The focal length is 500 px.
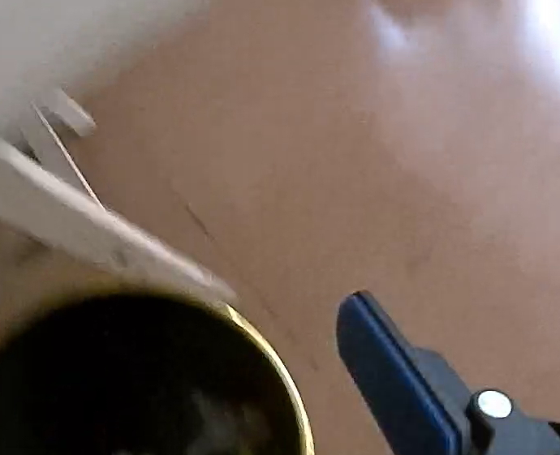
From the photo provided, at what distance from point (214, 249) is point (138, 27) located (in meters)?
0.47

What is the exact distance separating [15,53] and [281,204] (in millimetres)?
501

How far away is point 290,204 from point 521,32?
535 millimetres

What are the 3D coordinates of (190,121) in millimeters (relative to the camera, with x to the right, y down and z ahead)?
(-135, -162, 740)

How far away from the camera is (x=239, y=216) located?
652 mm

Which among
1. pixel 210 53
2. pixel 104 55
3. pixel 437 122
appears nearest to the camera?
pixel 104 55

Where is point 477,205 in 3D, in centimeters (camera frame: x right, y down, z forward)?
(26.5, -2.1, 62.7)

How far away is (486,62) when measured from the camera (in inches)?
29.15

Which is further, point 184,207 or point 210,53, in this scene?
point 210,53

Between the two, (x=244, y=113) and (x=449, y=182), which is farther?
(x=244, y=113)

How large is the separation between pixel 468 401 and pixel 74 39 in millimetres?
171

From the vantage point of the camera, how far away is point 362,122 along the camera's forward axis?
2.320 feet

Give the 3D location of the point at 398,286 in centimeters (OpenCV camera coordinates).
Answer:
(14.4, 7.2, 58.7)

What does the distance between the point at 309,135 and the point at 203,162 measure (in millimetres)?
157

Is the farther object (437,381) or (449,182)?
(449,182)

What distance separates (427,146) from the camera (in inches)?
26.65

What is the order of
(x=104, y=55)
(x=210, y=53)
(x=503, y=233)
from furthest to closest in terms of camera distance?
(x=210, y=53)
(x=503, y=233)
(x=104, y=55)

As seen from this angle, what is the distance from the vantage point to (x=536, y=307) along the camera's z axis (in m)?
0.55

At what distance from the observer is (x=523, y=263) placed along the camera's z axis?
0.58 m

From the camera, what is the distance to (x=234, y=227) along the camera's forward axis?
2.109 feet

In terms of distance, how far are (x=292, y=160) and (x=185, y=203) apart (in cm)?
15.9

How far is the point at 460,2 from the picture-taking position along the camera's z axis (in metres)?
0.81

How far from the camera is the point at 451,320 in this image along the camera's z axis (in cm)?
56.0
